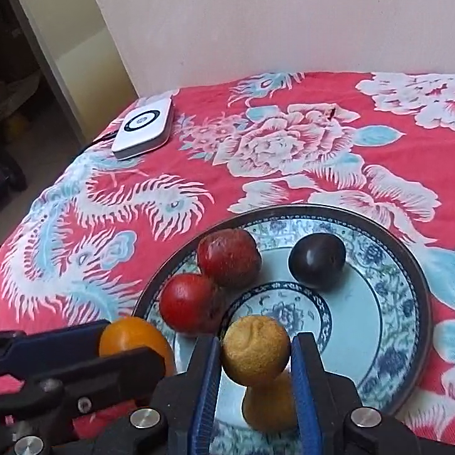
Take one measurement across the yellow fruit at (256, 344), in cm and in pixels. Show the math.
True size ≈ 2.2 cm
Opposite edges: (256, 315), (256, 385)
Size in the image = 385 − 315 = 70 px
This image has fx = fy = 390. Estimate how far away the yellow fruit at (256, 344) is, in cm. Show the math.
Depth = focal length × true size / size in the image = 390 × 2.2 / 70 = 12.3 cm
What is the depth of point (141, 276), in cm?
23.9
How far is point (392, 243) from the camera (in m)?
0.186
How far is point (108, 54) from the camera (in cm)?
140.2
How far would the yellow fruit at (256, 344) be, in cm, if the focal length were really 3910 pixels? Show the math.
Depth = focal length × true size / size in the image = 3910 × 2.2 / 70 = 122.9 cm
